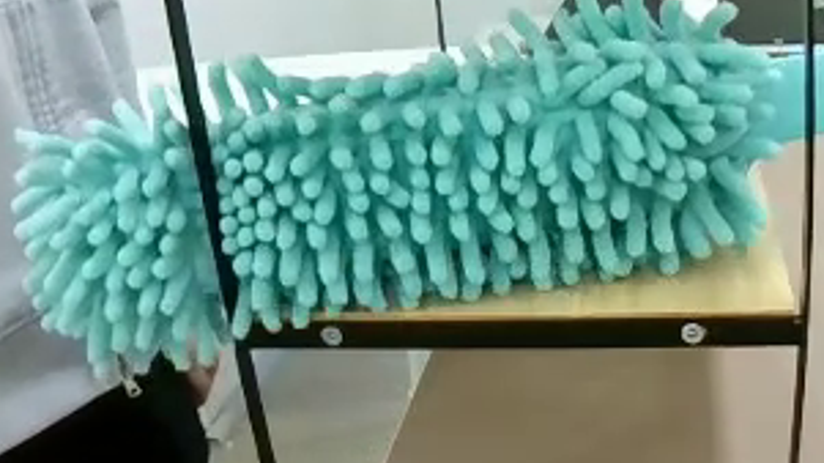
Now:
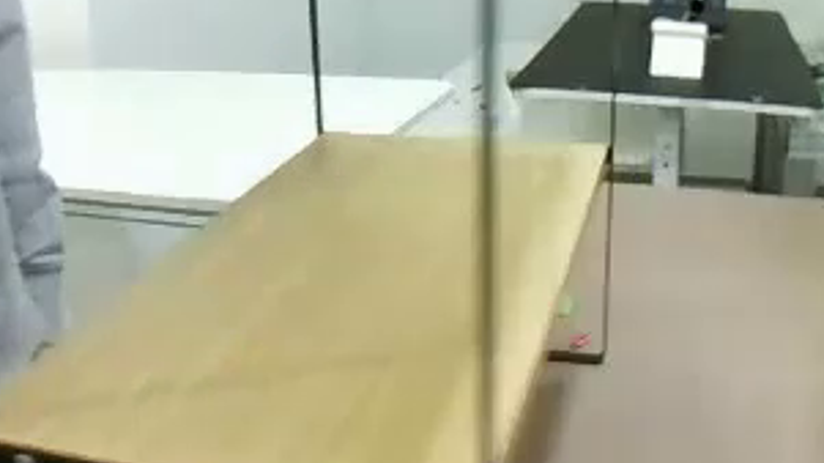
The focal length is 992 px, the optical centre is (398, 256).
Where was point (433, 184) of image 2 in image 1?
hidden
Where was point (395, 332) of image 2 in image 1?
hidden
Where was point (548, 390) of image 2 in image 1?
hidden
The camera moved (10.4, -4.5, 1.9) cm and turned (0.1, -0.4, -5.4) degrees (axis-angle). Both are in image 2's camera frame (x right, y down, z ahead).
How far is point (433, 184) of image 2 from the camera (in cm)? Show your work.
Same point in image 1: hidden, so can't triangulate
Depth ≈ 56.6 cm
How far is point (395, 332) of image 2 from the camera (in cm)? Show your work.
Same point in image 1: hidden, so can't triangulate
Depth ≈ 40.0 cm
